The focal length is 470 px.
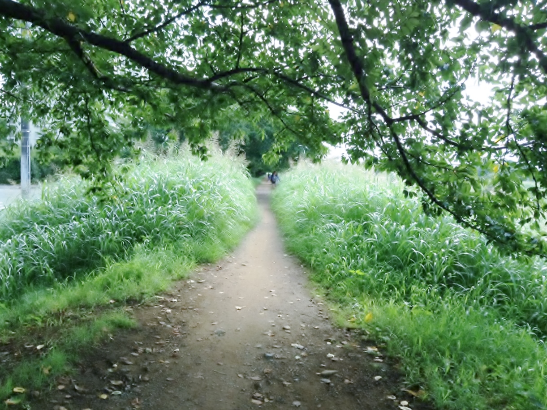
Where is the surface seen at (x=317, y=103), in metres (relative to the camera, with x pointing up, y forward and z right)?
(1.11, 5.17, 0.48)

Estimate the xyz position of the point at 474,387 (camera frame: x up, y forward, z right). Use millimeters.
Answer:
(-1443, 3743, 1591)

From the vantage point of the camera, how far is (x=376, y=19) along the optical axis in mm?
2928

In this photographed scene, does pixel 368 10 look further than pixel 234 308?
No

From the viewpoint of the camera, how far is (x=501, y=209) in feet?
12.8

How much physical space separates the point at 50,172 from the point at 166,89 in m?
6.46

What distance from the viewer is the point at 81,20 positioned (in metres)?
3.58

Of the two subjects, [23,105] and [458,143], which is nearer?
[458,143]

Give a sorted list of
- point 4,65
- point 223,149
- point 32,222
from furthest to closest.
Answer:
point 223,149, point 32,222, point 4,65

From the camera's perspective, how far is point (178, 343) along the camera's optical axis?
468cm

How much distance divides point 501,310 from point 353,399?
2.86 metres

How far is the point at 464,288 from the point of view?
5.97 meters

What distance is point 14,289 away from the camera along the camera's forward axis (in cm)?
668

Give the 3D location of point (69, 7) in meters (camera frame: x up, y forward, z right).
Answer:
(1.40, 3.37, -1.45)

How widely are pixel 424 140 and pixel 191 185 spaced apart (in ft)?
20.2

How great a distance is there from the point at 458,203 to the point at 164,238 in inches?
194

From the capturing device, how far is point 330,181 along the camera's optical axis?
1210 centimetres

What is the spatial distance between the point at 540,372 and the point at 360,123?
2.70 meters

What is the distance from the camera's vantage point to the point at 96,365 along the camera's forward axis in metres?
4.05

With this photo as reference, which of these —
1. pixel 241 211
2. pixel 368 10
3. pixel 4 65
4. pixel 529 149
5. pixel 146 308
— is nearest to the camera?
pixel 368 10

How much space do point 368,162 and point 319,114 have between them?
2.68ft

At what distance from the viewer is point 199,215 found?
876 cm

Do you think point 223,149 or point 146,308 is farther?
point 223,149
